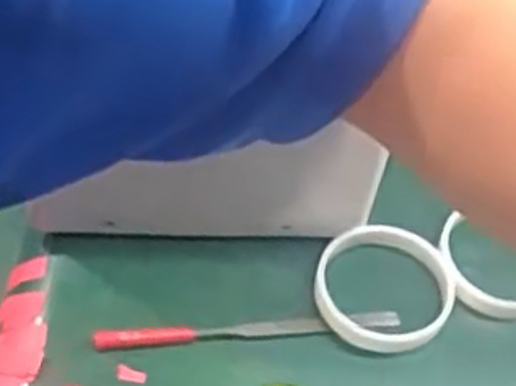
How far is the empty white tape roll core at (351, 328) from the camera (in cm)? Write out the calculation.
Edge pixels: (312, 289), (455, 289)
True size across the line of sight ≈ 8.8 cm
Size in the image = 455 - 312 = 143 px
Focal length ≈ 1010 px
Distance from the camera = focal length × true size / size in the image = 1010 × 8.8 / 143 = 62.2 cm
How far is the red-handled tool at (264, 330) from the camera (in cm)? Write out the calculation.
Edge pixels: (91, 342), (399, 320)
True size across the line of sight ≈ 18.5 cm
Size in the image = √((399 - 91)² + (342 - 320)²) = 309 px
Distance from the camera = focal length × true size / size in the image = 1010 × 18.5 / 309 = 60.5 cm
